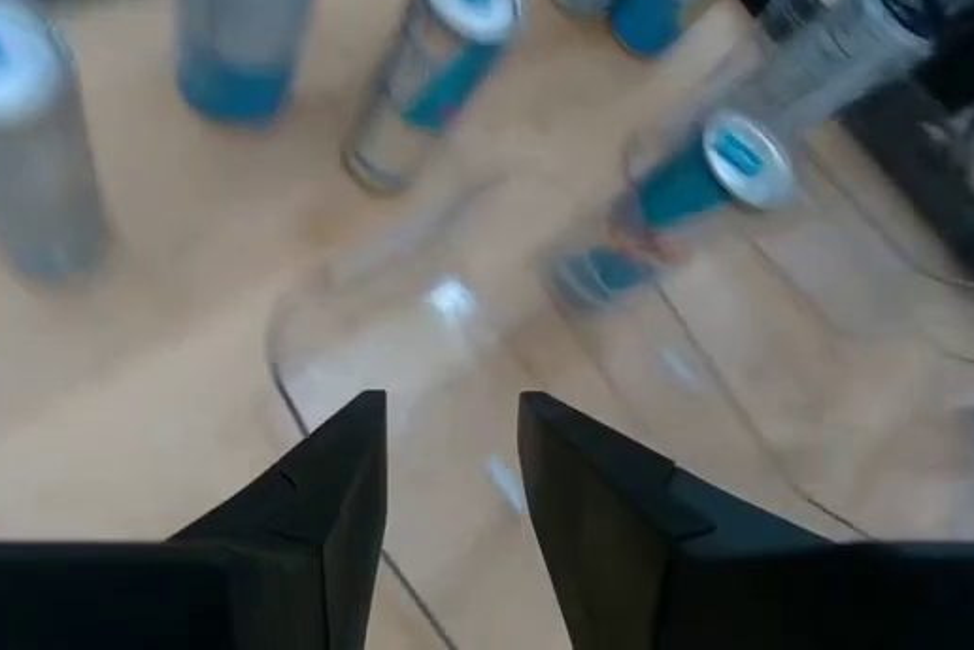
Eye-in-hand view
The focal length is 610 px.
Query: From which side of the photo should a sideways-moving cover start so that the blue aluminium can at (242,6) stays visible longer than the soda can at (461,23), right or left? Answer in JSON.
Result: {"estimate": "right"}
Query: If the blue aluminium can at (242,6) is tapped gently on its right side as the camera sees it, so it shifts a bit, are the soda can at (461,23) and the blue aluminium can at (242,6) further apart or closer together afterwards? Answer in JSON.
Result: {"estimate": "further apart"}
